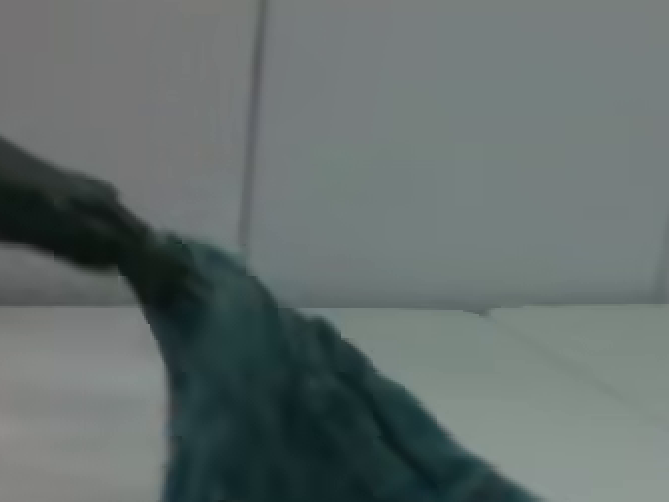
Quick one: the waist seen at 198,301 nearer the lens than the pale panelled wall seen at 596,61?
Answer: yep
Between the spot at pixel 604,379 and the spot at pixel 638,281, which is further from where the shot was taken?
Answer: spot at pixel 638,281
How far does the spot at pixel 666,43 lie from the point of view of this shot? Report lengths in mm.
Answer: 947
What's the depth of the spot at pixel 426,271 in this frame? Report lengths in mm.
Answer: 953
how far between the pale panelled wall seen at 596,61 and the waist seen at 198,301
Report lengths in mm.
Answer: 483
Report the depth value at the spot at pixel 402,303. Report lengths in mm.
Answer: 956
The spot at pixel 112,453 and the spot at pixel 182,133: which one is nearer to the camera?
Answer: spot at pixel 112,453
